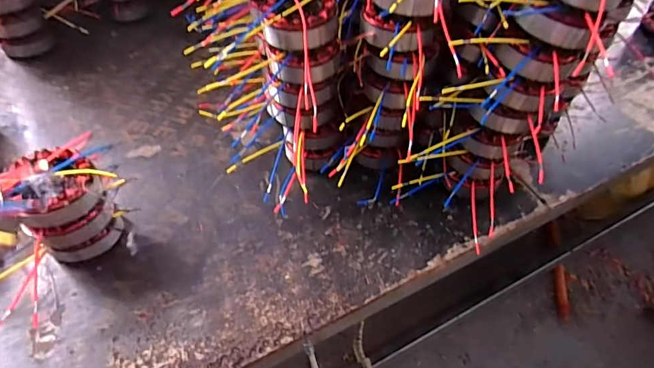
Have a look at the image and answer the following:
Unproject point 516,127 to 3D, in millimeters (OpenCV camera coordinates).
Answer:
(225, -67, 487)

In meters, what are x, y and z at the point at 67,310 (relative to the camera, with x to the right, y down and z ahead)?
(-0.284, 0.139, 0.470)

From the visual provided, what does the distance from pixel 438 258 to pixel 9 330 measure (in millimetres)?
485

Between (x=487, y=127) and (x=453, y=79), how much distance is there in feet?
0.304

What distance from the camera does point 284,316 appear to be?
46.9 cm

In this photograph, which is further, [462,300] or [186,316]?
[462,300]

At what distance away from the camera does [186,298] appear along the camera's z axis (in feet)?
1.584

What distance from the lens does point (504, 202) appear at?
1.874 ft

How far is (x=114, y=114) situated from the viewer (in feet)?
2.241

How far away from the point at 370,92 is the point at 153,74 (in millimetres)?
426

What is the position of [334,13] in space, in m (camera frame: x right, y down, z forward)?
(0.009, -0.187, 0.468)

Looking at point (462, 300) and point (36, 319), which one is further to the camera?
point (462, 300)

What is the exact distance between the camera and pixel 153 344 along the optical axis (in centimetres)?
44.8

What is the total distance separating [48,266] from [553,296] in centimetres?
106.5

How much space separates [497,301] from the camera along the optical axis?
3.332ft

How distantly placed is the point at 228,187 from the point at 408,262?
268 millimetres

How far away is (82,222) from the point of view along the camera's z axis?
46.8 centimetres

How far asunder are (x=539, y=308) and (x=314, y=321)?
794mm

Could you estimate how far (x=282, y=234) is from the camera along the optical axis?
0.542 meters

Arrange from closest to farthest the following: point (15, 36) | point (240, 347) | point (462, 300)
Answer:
point (240, 347) < point (15, 36) < point (462, 300)

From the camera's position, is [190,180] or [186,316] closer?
[186,316]

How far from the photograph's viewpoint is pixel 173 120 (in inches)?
26.74

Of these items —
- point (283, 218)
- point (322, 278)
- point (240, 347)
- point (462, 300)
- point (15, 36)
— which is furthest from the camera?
point (462, 300)
